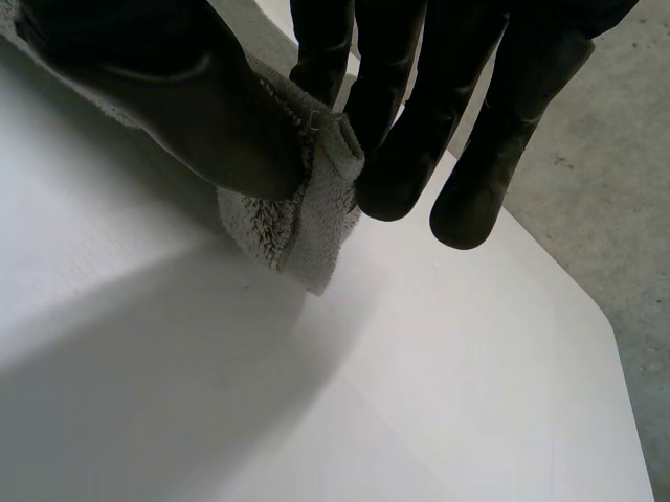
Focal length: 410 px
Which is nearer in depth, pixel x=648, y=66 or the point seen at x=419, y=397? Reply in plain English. It's the point seen at x=419, y=397.
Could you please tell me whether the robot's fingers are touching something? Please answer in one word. Yes
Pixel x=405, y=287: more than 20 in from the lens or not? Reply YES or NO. NO
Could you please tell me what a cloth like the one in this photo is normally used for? It is normally used for wiping, cleaning or drying surfaces.
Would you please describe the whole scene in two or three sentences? A black robotic hand is holding a folded grey cloth against a smooth white surface. The hand casts a soft shadow across the surface, and a speckled grey floor that looks like concrete can be seen beyond its edge.
